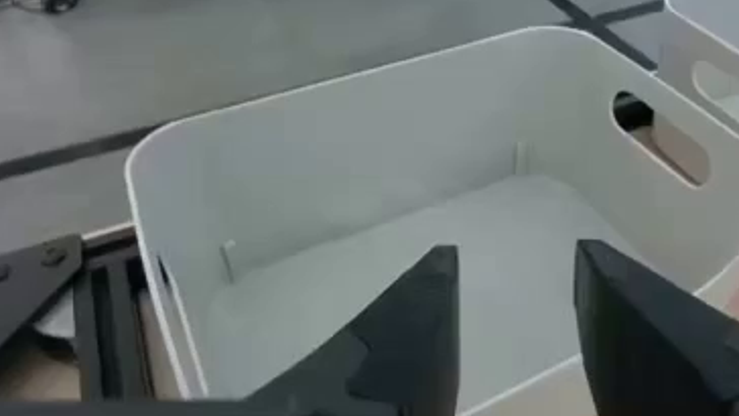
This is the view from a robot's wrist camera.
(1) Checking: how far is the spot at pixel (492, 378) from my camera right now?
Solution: The distance from the camera to the spot at pixel (492, 378) is 251mm.
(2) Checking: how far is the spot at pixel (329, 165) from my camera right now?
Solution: The distance from the camera to the spot at pixel (329, 165) is 279mm.
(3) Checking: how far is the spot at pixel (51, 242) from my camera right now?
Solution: The distance from the camera to the spot at pixel (51, 242) is 292mm.
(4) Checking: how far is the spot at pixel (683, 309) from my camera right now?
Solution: The distance from the camera to the spot at pixel (683, 309) is 76mm.
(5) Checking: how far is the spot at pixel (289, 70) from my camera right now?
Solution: The distance from the camera to the spot at pixel (289, 70) is 2027mm.
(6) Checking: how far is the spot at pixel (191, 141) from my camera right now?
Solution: The distance from the camera to the spot at pixel (191, 141) is 244mm.
